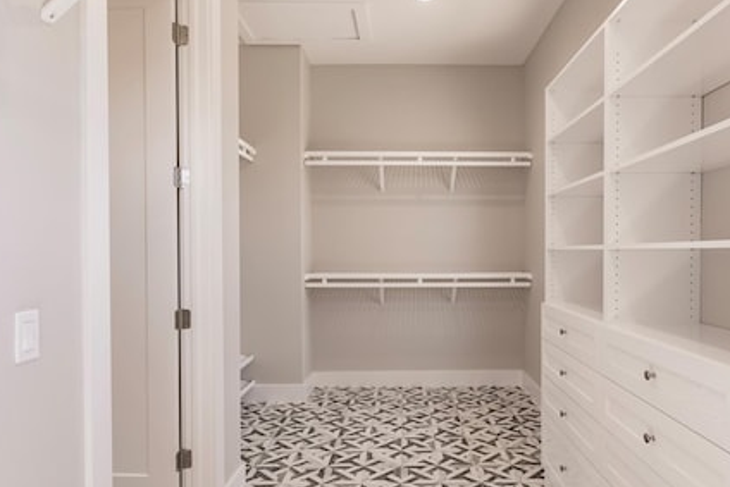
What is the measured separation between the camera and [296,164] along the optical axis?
4416 millimetres

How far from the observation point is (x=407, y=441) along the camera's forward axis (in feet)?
11.1

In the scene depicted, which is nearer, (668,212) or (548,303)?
(668,212)

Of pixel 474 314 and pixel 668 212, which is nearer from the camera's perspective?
pixel 668 212

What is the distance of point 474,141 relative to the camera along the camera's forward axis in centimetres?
471

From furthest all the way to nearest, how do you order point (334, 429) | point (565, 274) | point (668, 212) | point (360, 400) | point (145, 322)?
point (360, 400), point (334, 429), point (565, 274), point (145, 322), point (668, 212)

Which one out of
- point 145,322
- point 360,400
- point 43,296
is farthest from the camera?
point 360,400

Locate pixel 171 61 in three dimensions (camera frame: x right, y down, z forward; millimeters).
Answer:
(-765, -727, 2333)

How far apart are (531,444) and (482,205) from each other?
211cm

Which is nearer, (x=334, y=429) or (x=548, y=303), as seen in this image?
(x=548, y=303)

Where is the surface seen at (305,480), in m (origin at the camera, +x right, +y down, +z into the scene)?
(-0.30, 1.23, 2.85)

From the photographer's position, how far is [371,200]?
15.6 ft

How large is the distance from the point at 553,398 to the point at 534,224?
1961 millimetres

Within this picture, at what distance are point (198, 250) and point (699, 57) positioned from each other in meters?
1.92

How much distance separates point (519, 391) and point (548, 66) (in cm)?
256

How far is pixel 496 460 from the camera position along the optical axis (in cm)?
302

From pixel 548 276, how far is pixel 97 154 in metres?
2.12

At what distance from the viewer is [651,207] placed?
6.29 feet

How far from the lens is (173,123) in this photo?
2337mm

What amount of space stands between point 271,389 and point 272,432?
0.75 meters

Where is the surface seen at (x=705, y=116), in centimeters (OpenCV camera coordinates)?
(123, -46, 192)

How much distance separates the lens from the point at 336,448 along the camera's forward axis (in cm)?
332

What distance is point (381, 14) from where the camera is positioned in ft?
12.5
